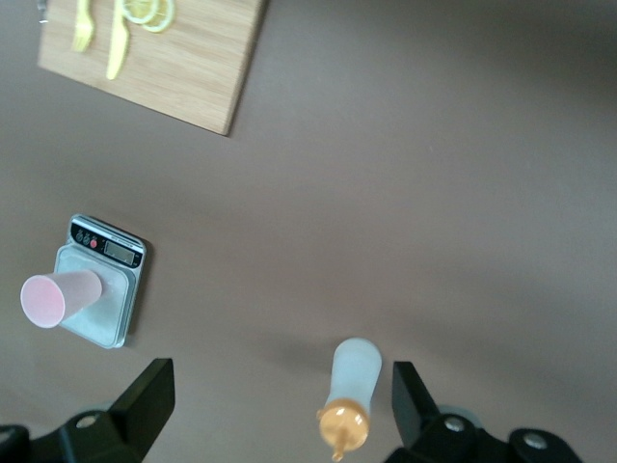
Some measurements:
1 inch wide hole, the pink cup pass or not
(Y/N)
N
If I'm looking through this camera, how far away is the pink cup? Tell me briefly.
Depth: 20.5 inches.
